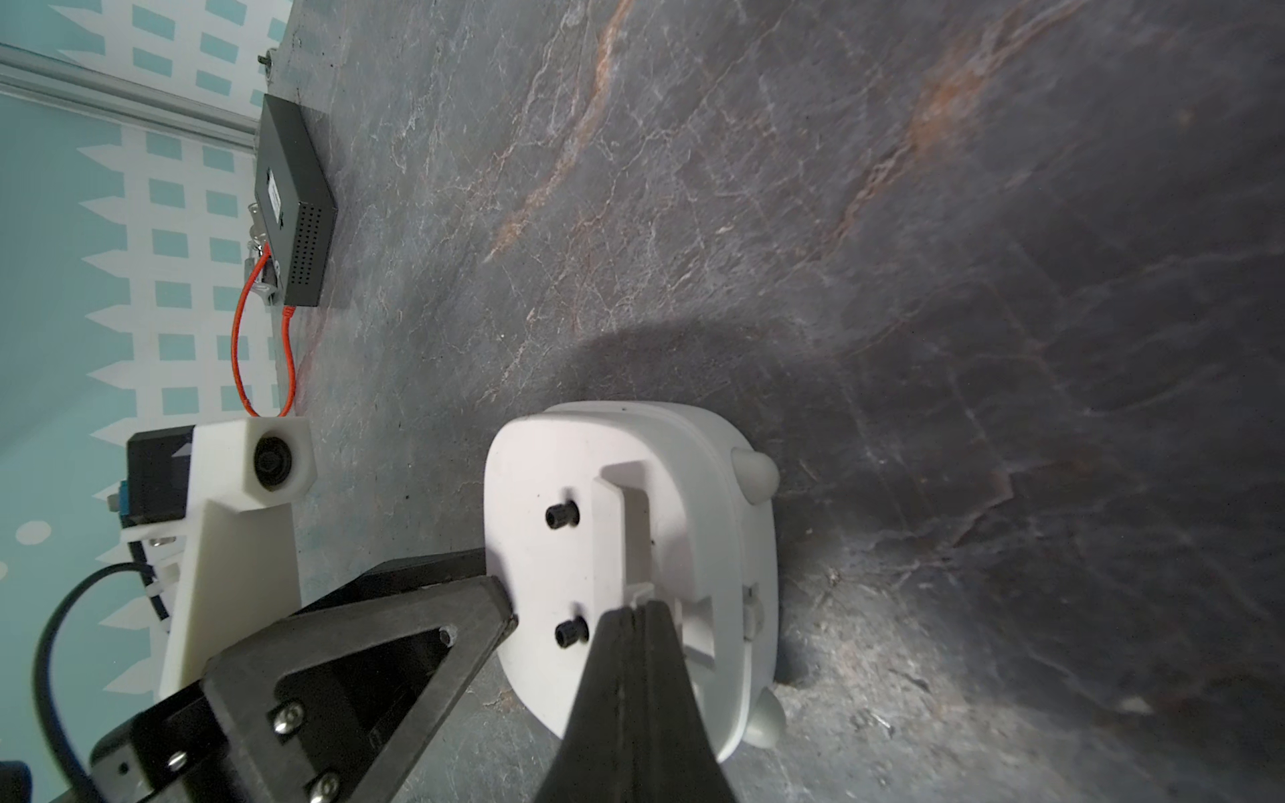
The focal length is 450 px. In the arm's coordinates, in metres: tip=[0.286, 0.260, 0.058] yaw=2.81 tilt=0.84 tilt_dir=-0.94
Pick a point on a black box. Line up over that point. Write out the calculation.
Black box: pixel (292, 191)
Where the gripper would land: (681, 616)
Gap right in the image ~ -0.389 m
Gap up in the image ~ 0.194 m
Image right, in the arm's axes = (cos(yaw), sin(yaw)) = (cos(2.81), sin(2.81)) = (-0.946, 0.326)
Image up, in the arm's axes = (-sin(yaw), cos(yaw)) = (-0.326, -0.946)
Move = gap right * image right + gap up * image up = -0.389 * (-0.946, 0.326) + 0.194 * (-0.326, -0.946) = (0.305, -0.310) m
Goal = tip + move = (0.286, 0.260) + (0.305, -0.310) = (0.591, -0.050) m
Distance to move = sqrt(0.305**2 + (-0.310)**2) = 0.435 m
Lined up to begin with (within 0.02 m)? 0.435 >= 0.02, so no
